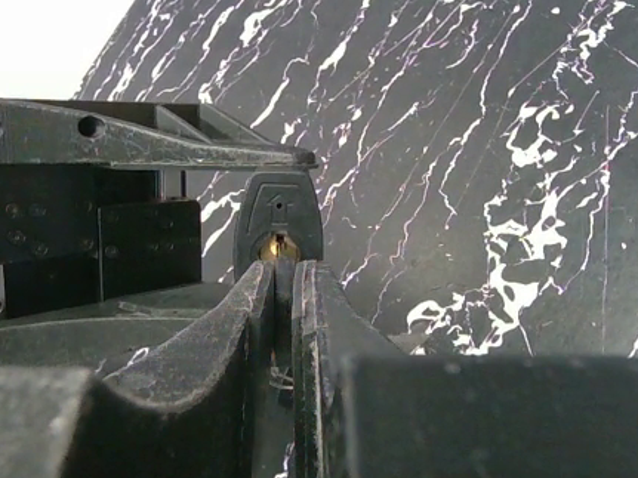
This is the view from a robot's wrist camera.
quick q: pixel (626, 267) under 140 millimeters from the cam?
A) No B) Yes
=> A
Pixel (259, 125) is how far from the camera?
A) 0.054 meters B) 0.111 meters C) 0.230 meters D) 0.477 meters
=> D
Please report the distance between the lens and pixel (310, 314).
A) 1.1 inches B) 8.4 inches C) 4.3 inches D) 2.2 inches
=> C
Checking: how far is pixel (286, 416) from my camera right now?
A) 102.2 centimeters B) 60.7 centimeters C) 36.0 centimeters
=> C
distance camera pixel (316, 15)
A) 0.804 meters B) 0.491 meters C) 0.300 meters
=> B
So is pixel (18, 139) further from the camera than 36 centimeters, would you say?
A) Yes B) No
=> B
